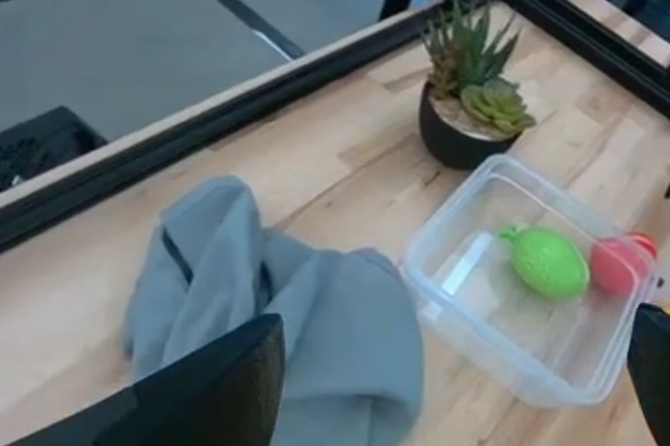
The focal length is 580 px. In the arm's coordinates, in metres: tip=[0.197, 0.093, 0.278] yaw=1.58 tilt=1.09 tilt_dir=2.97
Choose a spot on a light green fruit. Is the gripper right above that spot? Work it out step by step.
Light green fruit: at (550, 267)
Where the gripper would land: below the picture
Offset right in the picture ≈ 0.196 m
Offset up in the picture ≈ 0.233 m
Picture right, in the arm's axes = (cos(yaw), sin(yaw)) = (cos(1.58), sin(1.58)) = (-0.009, 1.000)
Picture up, in the arm's axes = (-sin(yaw), cos(yaw)) = (-1.000, -0.009)
Move = offset right × picture right + offset up × picture up = 0.196 × (-0.009, 1.000) + 0.233 × (-1.000, -0.009) = (-0.235, 0.194) m
Goal = tip + move = (0.197, 0.093) + (-0.235, 0.194) = (-0.038, 0.287) m
Distance to move = √((-0.235)² + 0.194²) = 0.305 m
Lined up (within 0.02 m)? 0.305 ≥ 0.02, so no
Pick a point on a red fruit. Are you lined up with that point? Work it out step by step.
Red fruit: at (618, 258)
Where the gripper would land: below the picture
Offset right in the picture ≈ 0.255 m
Offset up in the picture ≈ 0.248 m
Picture right, in the arm's axes = (cos(yaw), sin(yaw)) = (cos(1.58), sin(1.58)) = (-0.009, 1.000)
Picture up, in the arm's axes = (-sin(yaw), cos(yaw)) = (-1.000, -0.009)
Move = offset right × picture right + offset up × picture up = 0.255 × (-0.009, 1.000) + 0.248 × (-1.000, -0.009) = (-0.250, 0.253) m
Goal = tip + move = (0.197, 0.093) + (-0.250, 0.253) = (-0.053, 0.346) m
Distance to move = √((-0.250)² + 0.253²) = 0.356 m
Lined up (within 0.02 m)? 0.356 ≥ 0.02, so no
